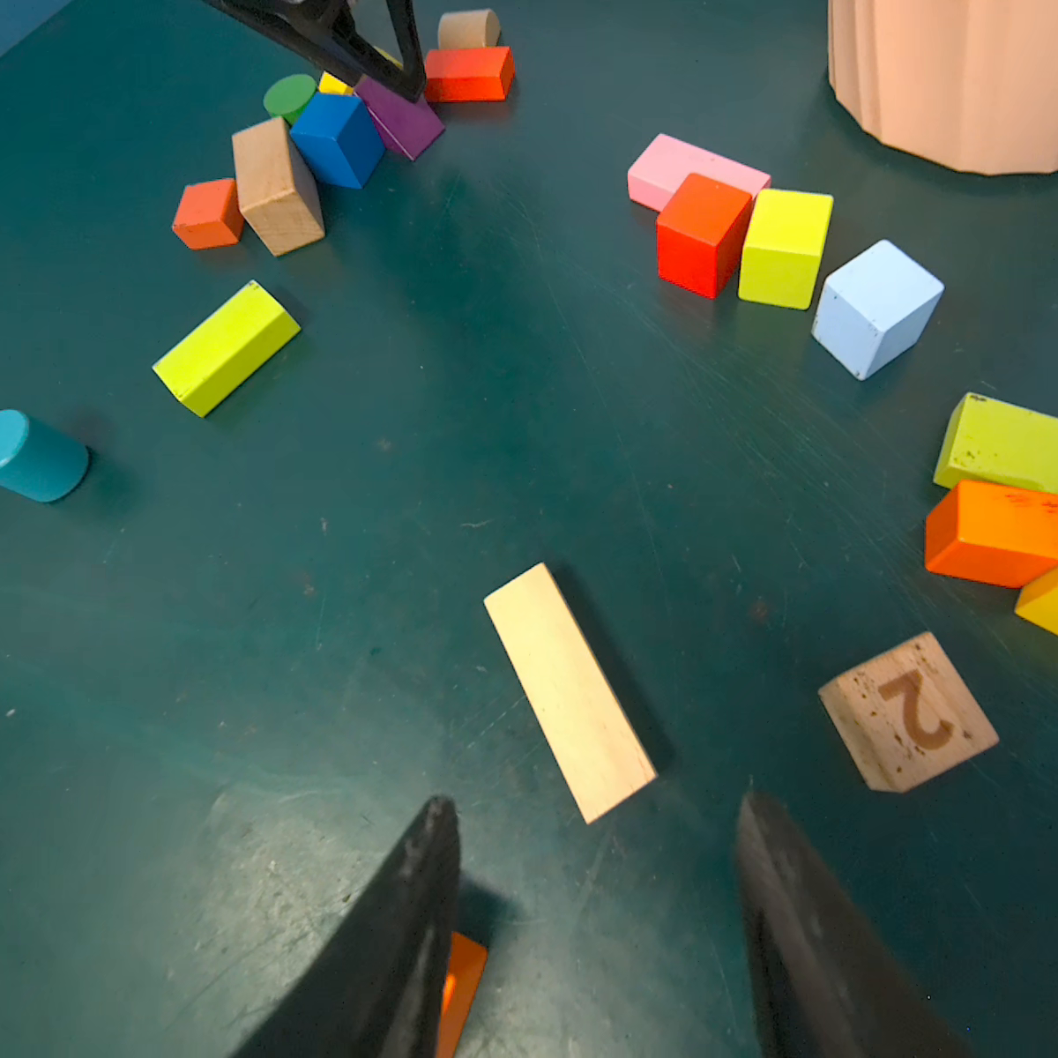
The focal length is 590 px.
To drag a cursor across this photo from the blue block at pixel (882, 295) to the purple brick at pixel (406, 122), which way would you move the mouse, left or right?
left

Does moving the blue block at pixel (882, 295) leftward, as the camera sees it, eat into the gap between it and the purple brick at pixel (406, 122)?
yes

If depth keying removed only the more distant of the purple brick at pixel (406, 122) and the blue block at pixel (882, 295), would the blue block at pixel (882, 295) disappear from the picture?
no

